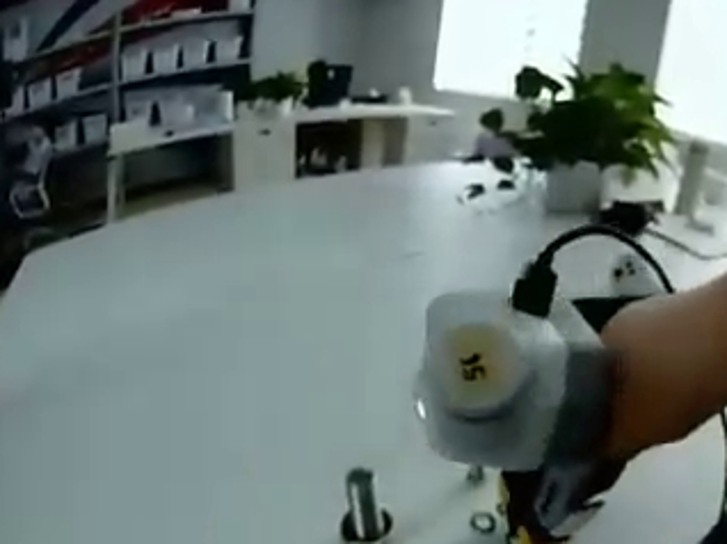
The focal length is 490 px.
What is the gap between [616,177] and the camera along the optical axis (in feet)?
3.42

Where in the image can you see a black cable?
(604,232)

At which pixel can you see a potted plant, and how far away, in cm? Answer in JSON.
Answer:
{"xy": [588, 117], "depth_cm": 90.8}

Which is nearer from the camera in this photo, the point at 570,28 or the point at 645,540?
the point at 645,540

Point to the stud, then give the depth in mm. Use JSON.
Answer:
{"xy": [366, 506], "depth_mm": 271}

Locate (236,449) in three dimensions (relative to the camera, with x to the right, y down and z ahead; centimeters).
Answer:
(-11.6, 14.3, 39.1)

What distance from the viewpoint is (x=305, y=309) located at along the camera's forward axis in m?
0.61

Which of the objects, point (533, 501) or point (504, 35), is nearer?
point (533, 501)

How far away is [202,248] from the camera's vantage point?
0.85 meters

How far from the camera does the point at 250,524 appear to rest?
0.32 m

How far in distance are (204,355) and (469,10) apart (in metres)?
4.22

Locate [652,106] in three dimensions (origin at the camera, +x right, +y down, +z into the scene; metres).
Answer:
(0.589, -0.399, 0.885)

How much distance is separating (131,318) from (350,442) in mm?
404

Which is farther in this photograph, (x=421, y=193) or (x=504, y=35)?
(x=504, y=35)

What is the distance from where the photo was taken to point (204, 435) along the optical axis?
1.342ft

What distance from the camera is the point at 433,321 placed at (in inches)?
7.11

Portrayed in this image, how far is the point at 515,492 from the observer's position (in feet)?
0.87

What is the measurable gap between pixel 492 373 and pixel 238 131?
10.165 ft

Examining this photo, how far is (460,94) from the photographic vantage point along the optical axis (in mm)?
4061

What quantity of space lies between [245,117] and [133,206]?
166.7 cm
